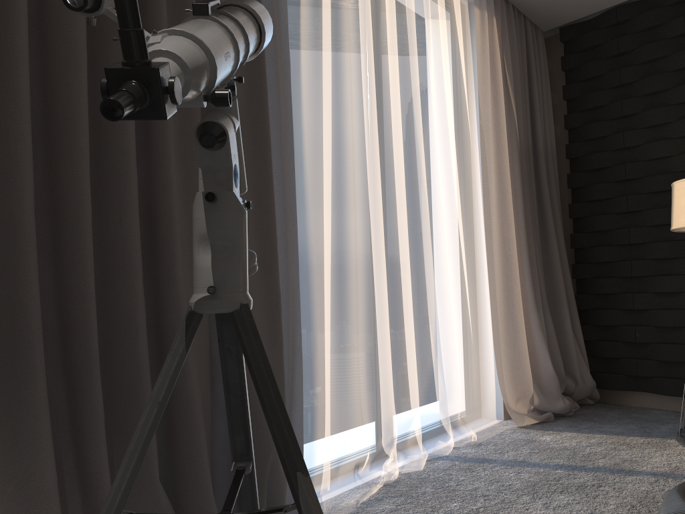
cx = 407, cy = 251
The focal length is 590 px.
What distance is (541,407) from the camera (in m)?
3.31

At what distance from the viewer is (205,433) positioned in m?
1.47

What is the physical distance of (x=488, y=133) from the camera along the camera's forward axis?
10.7 feet

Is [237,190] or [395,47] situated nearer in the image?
[237,190]

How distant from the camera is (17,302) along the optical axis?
1.22 meters

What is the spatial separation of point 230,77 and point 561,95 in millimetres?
3459

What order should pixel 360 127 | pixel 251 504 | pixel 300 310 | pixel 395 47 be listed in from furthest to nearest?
pixel 395 47, pixel 360 127, pixel 300 310, pixel 251 504

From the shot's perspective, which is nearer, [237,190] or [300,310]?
[237,190]

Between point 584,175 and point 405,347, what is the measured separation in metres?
2.00

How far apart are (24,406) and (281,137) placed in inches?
41.2

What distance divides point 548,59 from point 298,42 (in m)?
2.49

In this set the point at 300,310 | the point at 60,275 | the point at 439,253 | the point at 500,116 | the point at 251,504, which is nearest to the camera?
the point at 251,504

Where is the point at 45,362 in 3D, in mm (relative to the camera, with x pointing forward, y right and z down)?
(1342, -826, 254)

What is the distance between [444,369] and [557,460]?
0.64m

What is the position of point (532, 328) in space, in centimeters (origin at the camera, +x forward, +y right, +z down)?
(331, 71, 43)

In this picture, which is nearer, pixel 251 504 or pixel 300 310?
pixel 251 504

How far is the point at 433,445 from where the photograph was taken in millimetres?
2700

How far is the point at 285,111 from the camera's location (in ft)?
6.42

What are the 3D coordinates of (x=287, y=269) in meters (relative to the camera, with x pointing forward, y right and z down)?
(1.86, -0.38, 0.06)

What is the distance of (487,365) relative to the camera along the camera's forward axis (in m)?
3.17

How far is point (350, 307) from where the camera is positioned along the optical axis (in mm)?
2242

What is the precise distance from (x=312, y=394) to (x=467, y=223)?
4.58ft

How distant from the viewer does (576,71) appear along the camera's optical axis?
389 cm
